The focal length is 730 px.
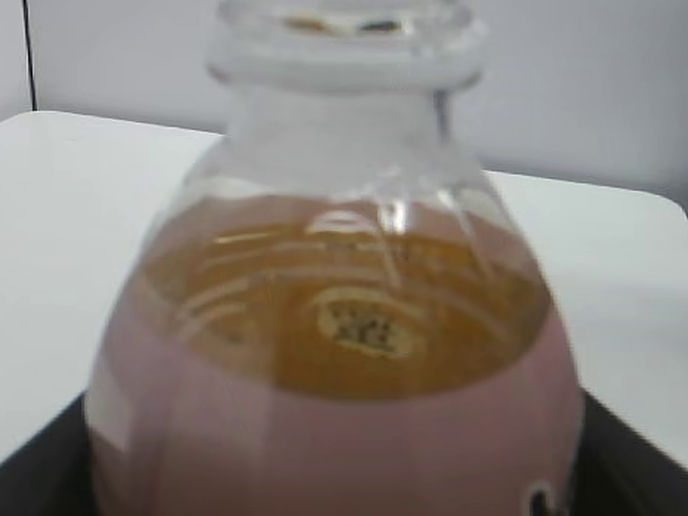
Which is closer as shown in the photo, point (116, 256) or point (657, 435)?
point (657, 435)

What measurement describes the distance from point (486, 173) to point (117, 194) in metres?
0.297

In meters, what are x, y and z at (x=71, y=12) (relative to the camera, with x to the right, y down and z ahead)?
(-0.254, -0.229, 0.660)

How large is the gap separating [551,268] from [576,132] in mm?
181

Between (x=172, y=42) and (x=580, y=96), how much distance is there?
0.359 m

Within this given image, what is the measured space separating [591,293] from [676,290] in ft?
0.180

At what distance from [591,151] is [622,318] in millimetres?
224

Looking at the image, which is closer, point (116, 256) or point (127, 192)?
point (116, 256)

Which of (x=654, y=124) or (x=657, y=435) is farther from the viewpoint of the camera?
(x=654, y=124)

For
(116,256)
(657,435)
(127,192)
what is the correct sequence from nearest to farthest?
(657,435)
(116,256)
(127,192)

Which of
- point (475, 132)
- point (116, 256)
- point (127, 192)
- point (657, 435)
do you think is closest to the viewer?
point (657, 435)

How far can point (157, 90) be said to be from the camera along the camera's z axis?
67.9 centimetres

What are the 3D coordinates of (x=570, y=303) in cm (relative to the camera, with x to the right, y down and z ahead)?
(13.0, 2.6, 43.0)

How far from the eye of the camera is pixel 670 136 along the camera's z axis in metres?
0.579

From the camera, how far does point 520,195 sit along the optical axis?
577 mm

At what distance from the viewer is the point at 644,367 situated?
1.246 feet

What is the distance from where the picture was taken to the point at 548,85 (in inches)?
23.21

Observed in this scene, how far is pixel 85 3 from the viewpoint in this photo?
2.142 ft

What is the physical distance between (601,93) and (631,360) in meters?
0.273

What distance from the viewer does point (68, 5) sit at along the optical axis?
2.159 ft

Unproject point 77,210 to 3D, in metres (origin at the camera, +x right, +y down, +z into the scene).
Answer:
(-0.186, -0.033, 0.503)

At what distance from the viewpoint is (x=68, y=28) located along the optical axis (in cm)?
66.9

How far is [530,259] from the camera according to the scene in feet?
1.513
